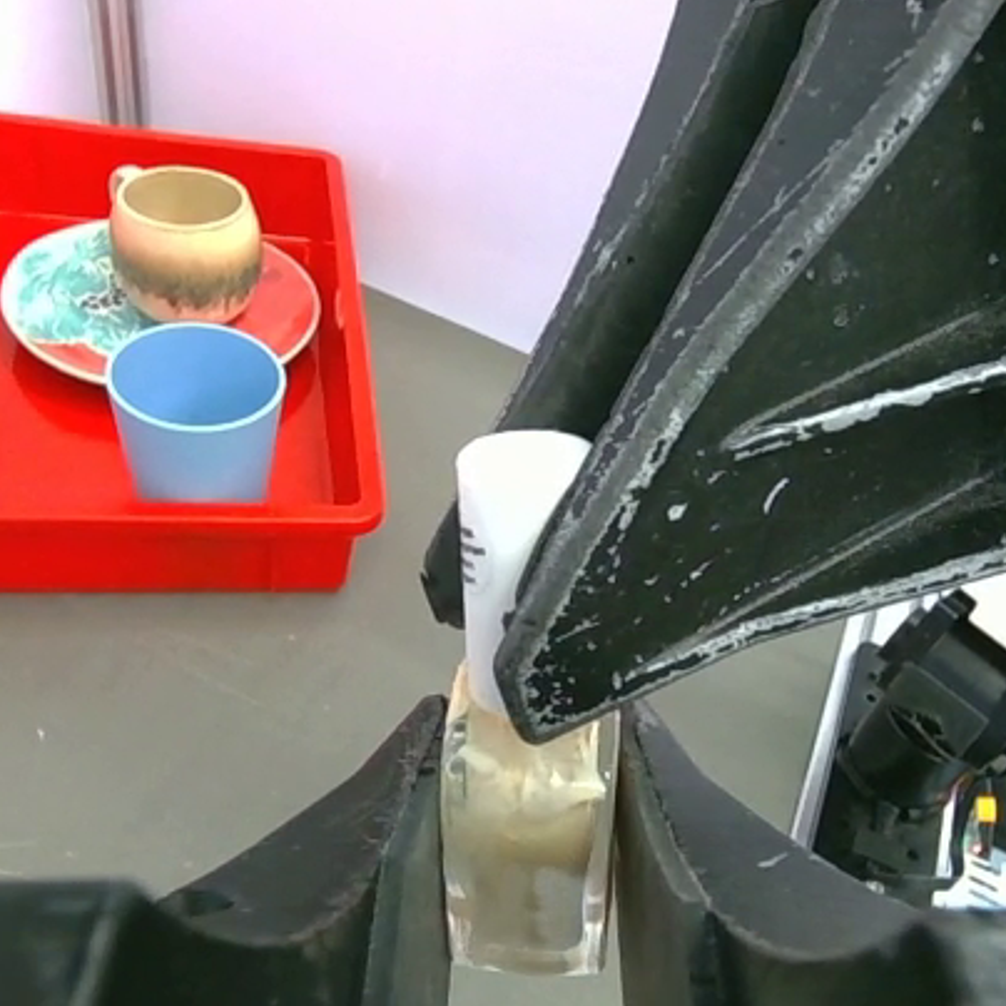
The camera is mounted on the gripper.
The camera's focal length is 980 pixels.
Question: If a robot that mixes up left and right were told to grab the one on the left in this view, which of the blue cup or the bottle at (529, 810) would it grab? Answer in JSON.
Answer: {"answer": "the bottle"}

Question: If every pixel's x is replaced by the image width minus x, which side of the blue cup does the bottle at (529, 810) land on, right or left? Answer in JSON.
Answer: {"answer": "left"}

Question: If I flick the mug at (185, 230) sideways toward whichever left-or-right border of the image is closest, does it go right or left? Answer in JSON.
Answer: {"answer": "left"}

